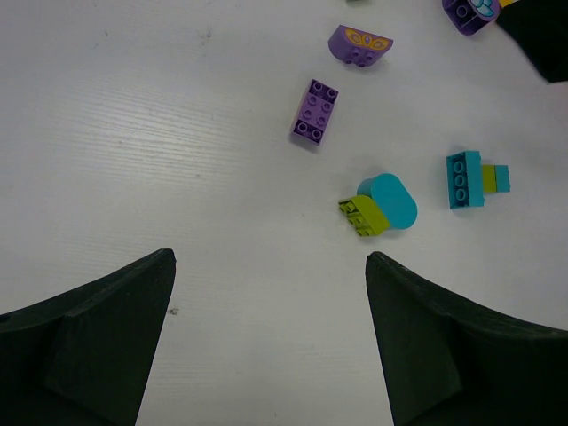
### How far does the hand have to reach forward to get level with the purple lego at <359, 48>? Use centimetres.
28.3

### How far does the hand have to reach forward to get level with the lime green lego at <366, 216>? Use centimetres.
13.7

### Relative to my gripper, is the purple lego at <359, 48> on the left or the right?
right

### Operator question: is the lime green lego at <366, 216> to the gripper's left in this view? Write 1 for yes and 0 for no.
0

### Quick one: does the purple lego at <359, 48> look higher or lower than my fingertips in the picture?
higher

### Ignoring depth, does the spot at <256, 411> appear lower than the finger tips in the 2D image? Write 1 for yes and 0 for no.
1

